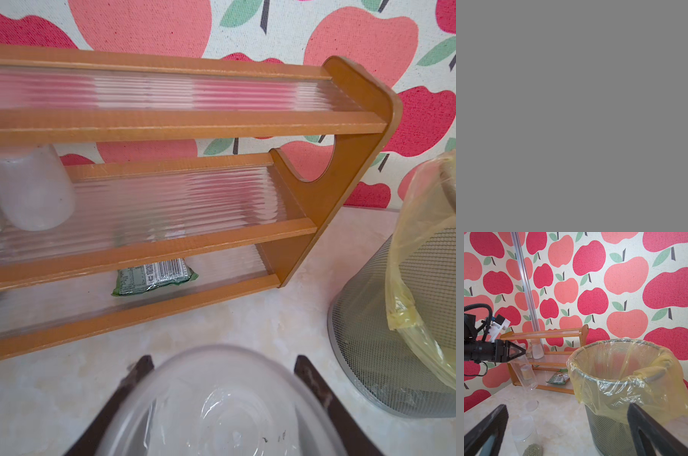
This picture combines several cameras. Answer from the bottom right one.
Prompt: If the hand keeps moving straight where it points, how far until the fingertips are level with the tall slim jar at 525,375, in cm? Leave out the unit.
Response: 28.1

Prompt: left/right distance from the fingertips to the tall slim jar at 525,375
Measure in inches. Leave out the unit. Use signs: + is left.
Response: +5.8

